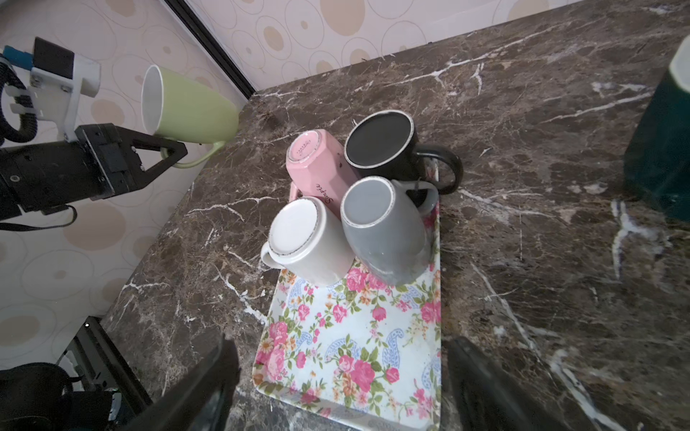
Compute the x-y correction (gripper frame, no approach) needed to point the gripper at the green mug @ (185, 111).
Left by 195 mm, up by 59 mm.
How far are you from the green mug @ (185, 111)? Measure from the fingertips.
About 332 mm.
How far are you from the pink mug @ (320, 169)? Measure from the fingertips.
About 209 mm.
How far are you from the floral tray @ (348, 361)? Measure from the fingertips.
About 188 mm.
